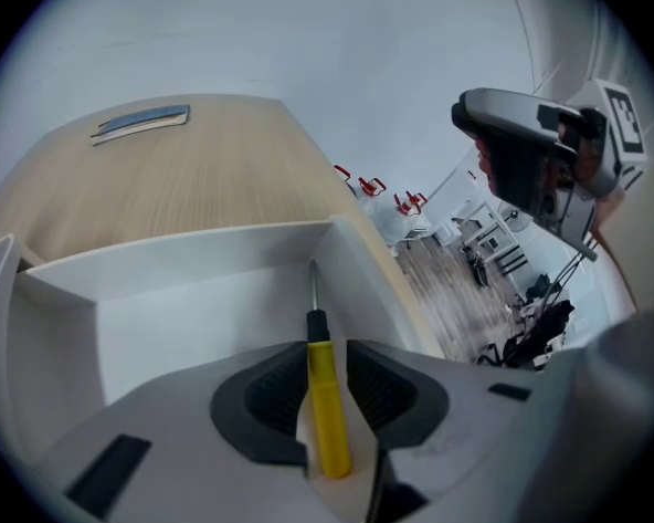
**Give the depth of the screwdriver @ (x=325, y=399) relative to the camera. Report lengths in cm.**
9.2cm

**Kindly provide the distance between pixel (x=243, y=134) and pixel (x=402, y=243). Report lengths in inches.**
63.7in

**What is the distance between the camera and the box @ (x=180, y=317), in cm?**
9.5cm

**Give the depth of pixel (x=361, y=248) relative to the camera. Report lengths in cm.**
11.9cm

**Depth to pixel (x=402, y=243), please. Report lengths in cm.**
158.0cm

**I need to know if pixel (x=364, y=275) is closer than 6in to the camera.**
yes

